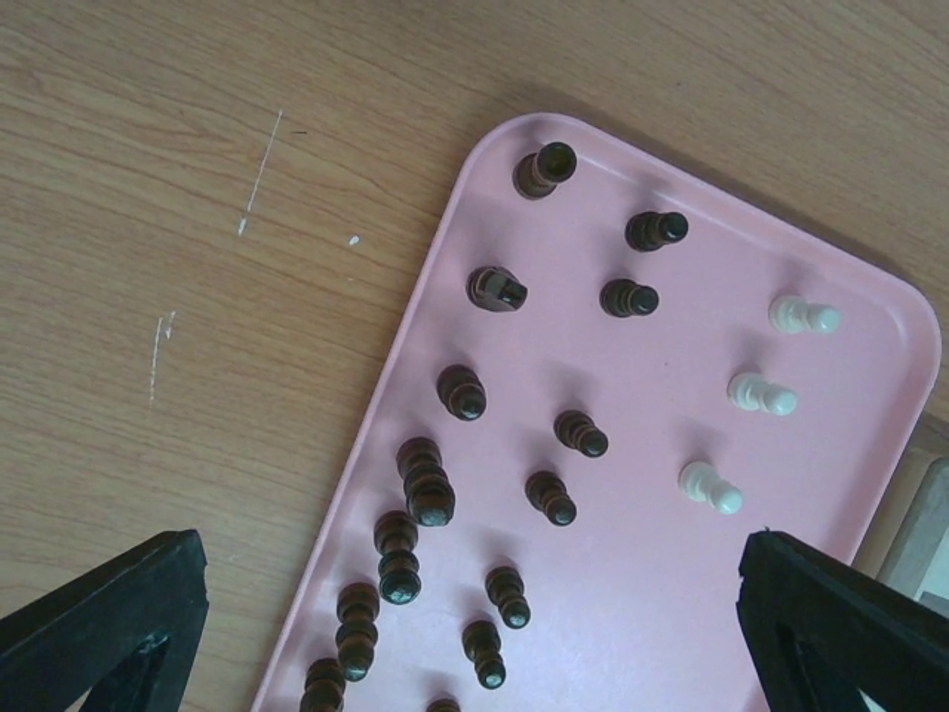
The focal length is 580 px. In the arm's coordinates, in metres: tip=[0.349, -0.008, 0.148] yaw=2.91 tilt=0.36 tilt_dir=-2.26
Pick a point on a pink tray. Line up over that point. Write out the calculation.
Pink tray: at (630, 585)
Going straight down, the gripper lands at: (417, 409)
Gap right in the image ≈ 0.092 m
Gap up in the image ≈ -0.081 m
Image right, in the arm's axes = (cos(yaw), sin(yaw)) = (cos(2.91), sin(2.91)) = (-0.973, 0.230)
Image up, in the arm's axes = (-sin(yaw), cos(yaw)) = (-0.230, -0.973)
Move = gap right · image right + gap up · image up = 0.092 · (-0.973, 0.230) + (-0.081) · (-0.230, -0.973) = (-0.071, 0.100) m
Goal = tip + move = (0.349, -0.008) + (-0.071, 0.100) = (0.278, 0.092) m
Distance to move = √((-0.071)² + 0.100²) = 0.123 m
Already lined up (within 0.02 m)? 0.123 ≥ 0.02, so no
